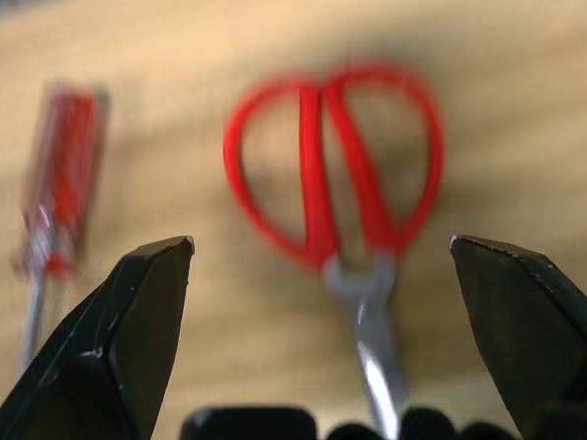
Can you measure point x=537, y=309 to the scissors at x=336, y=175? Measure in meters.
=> 0.096 m
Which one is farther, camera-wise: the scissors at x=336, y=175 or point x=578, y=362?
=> The scissors at x=336, y=175
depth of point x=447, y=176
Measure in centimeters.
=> 14.6 cm
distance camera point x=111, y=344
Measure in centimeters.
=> 6.1 cm
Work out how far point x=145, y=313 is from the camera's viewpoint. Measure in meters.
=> 0.071 m
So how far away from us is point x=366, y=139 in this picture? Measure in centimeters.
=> 15.7 cm
